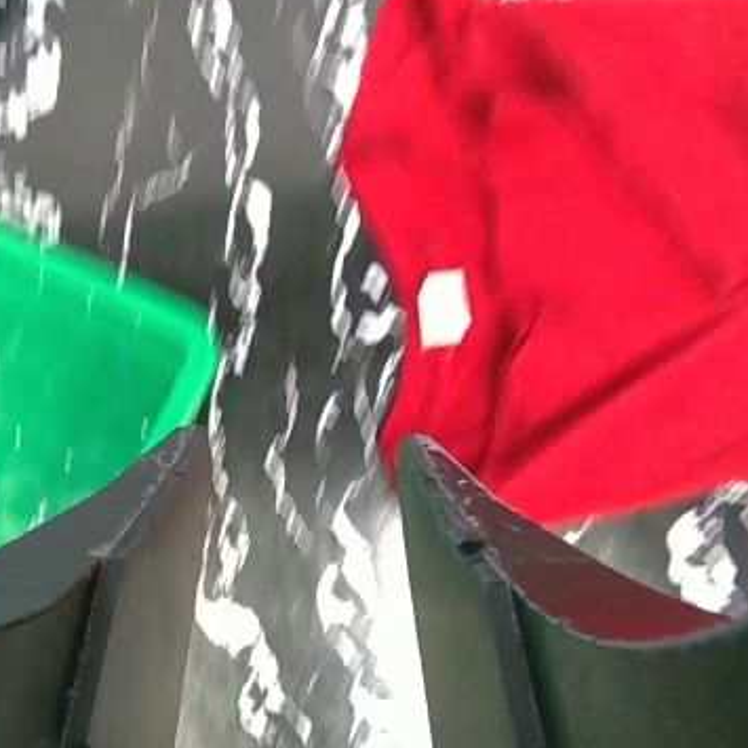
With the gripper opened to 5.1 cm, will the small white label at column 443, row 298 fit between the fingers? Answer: Yes.
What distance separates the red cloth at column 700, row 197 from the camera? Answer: 39.7 cm.
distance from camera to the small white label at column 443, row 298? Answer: 38.5 cm.
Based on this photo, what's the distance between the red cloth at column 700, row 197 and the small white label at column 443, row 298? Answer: 13.8 cm.
